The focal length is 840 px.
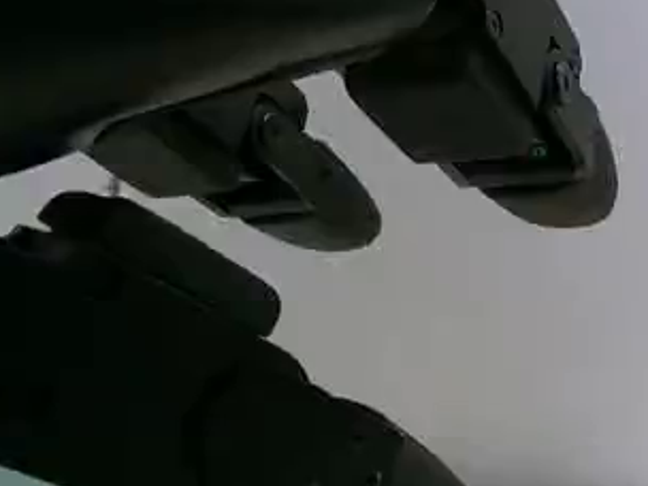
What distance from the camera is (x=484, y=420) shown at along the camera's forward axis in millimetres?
540

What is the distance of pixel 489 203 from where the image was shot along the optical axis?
1.705 feet

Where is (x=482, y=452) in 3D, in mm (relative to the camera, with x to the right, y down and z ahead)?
(104, 138, 542)

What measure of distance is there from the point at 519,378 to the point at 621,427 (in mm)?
79

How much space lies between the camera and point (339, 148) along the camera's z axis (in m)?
0.517

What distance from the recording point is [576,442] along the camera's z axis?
53.9 cm

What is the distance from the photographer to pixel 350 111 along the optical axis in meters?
0.514

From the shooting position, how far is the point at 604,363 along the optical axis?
532 millimetres

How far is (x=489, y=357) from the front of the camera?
1.751 feet

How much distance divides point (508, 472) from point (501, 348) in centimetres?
8.4

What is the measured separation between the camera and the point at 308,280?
0.529 meters

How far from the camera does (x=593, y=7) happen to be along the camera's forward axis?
1.634ft

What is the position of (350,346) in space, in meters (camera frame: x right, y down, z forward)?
(0.018, 0.065, 0.535)

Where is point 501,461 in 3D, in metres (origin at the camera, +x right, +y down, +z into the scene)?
(0.117, 0.144, 0.543)
